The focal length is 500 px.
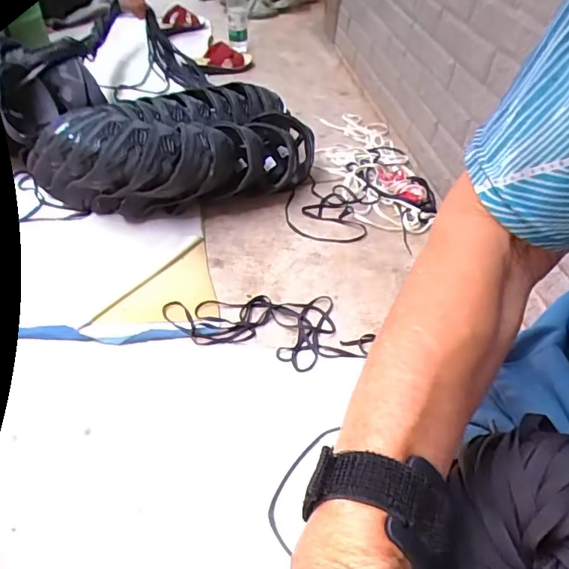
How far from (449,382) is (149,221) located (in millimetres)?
940

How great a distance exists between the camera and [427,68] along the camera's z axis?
4.042 feet

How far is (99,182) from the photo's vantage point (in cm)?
98.3

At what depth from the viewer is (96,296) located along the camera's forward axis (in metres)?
1.052

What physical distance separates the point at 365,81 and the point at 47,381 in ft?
4.479

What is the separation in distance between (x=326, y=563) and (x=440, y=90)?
118.4cm

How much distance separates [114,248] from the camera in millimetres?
1066

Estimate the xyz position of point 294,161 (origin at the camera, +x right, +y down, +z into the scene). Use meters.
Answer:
(0.024, -0.295, 1.198)

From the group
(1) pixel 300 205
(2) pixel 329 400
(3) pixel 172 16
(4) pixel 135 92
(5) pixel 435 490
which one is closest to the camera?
(5) pixel 435 490

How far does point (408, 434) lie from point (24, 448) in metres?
0.648

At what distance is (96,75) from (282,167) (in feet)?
2.651

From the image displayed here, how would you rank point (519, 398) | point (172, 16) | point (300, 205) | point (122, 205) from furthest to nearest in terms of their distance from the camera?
point (172, 16), point (300, 205), point (122, 205), point (519, 398)

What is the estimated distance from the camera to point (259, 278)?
965 mm

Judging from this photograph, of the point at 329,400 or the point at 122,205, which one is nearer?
the point at 329,400

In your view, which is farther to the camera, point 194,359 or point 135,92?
point 135,92

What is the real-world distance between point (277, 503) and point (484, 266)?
501 millimetres

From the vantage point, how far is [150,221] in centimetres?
107.1

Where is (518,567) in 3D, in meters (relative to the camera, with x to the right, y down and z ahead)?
(0.108, 0.131, 0.231)

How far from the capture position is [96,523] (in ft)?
2.040

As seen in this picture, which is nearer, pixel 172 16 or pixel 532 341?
pixel 532 341

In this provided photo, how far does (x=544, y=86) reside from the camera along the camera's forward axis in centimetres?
22.0

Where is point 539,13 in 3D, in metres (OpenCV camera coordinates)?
(0.420, -0.446, 0.824)

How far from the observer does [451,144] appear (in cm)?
112.6
